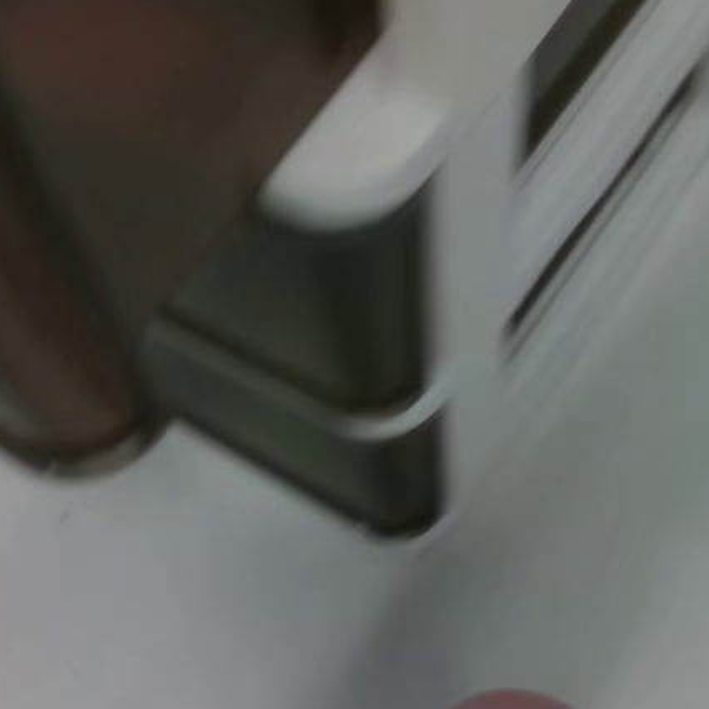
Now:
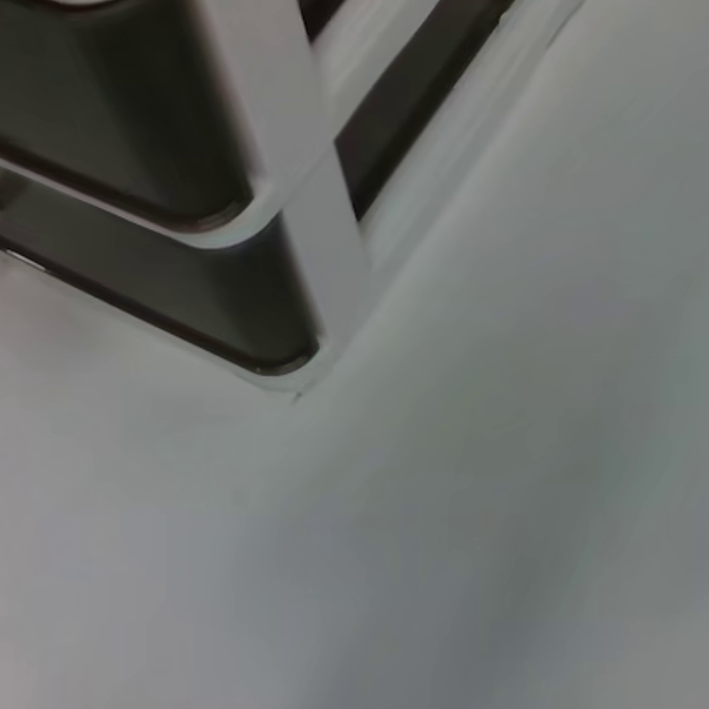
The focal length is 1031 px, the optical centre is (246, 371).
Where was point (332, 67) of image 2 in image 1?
[517, 244]
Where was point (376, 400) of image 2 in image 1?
[508, 567]
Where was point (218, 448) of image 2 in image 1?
[333, 609]
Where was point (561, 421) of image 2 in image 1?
out of view
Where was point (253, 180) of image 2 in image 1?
[435, 369]
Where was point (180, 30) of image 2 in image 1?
[409, 243]
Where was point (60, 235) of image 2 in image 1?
[178, 376]
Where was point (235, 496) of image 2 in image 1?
[353, 667]
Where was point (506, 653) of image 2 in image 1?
out of view
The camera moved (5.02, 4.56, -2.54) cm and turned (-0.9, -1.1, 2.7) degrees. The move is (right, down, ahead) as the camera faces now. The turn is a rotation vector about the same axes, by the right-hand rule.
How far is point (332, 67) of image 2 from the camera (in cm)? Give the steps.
Same point in image 1: (517, 244)
Lens distortion: small
With the camera's turn undone = (517, 244) rotated by (0.9, 1.1, -2.7) degrees = (532, 214)
Parallax in x = 532 - 332 = 200 px
Pixels from centre = 532 - 246 = 286 px
Depth = (focal length * move right - pixels from centre * move ahead) / parallax = (1031 * 5.02 - 286 * (-2.54)) / 200 = (5175.62 - (-726.44)) / 200 = 5902.06 / 200 = 29.5 cm
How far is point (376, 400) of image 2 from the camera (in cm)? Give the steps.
Same point in image 1: (508, 567)
Lens distortion: small
With the camera's turn undone = (508, 567) rotated by (0.9, 1.1, -2.7) degrees = (537, 538)
Parallax in x = 537 - 376 = 161 px
Pixels from centre = 537 - 246 = 291 px
Depth = (focal length * move right - pixels from centre * move ahead) / parallax = (1031 * 5.02 - 291 * (-2.54)) / 161 = (5175.62 - (-739.14)) / 161 = 5914.76 / 161 = 36.7 cm
